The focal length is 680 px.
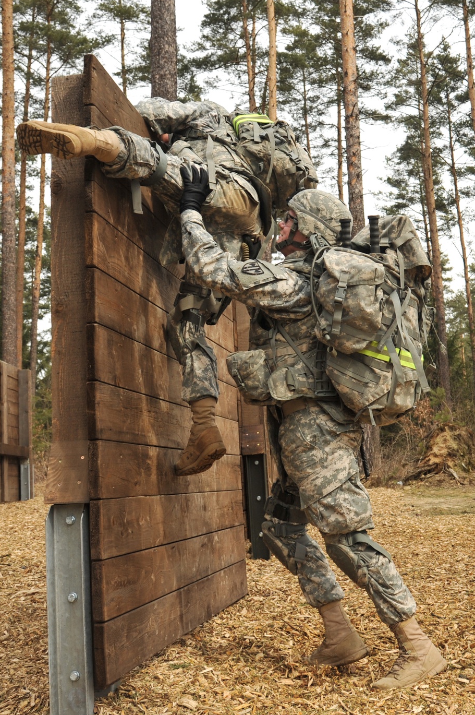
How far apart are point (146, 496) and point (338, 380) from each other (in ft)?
3.65

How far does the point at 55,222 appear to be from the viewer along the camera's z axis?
313 centimetres

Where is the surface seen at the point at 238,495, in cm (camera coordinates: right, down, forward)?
(0, 104, 518)

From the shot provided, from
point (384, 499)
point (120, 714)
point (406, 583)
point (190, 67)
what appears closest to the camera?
point (120, 714)

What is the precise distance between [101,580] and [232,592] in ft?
6.90

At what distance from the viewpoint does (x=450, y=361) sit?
991 inches

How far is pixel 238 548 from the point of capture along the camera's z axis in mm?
4997

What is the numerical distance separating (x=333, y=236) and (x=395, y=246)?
0.39m

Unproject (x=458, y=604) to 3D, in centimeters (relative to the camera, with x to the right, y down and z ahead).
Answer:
(145, 162, 448)

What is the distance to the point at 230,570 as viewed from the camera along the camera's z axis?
15.7 ft

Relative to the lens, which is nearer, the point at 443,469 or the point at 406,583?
the point at 406,583

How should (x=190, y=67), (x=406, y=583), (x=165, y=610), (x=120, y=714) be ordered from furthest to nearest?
(x=190, y=67) > (x=406, y=583) > (x=165, y=610) > (x=120, y=714)

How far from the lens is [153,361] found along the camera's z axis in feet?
12.0

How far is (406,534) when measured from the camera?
24.0 ft

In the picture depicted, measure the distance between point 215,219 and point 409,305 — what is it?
125 cm

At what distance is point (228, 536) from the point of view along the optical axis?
15.8 ft

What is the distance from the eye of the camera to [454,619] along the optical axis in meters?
4.18

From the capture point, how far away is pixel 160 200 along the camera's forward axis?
3.95 m

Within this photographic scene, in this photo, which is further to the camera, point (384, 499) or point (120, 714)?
point (384, 499)

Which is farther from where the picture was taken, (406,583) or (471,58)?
(471,58)

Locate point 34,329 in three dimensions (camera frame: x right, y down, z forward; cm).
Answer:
(-645, -90, 2166)

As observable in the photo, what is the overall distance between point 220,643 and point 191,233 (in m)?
2.31

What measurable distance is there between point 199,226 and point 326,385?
3.34ft
